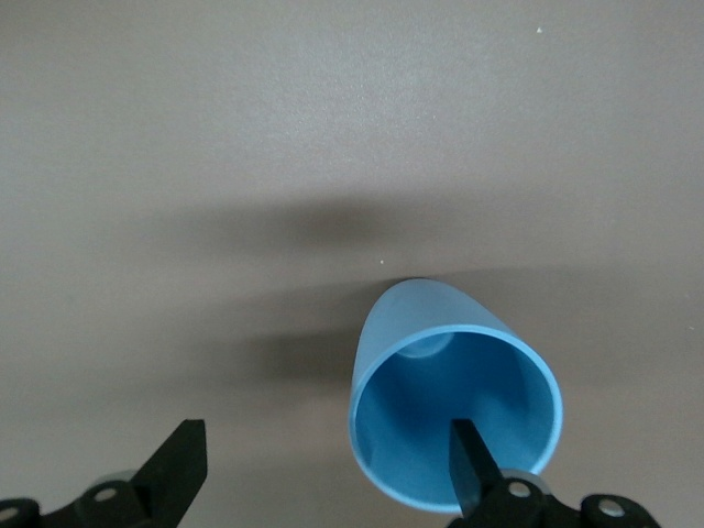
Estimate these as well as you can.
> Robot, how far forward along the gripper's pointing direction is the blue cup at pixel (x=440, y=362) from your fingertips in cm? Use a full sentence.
To be level with the blue cup at pixel (x=440, y=362), the gripper must still advance 9.3 cm.
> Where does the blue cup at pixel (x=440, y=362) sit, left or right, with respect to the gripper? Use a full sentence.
Relative to the gripper, the blue cup at pixel (x=440, y=362) is on the right.
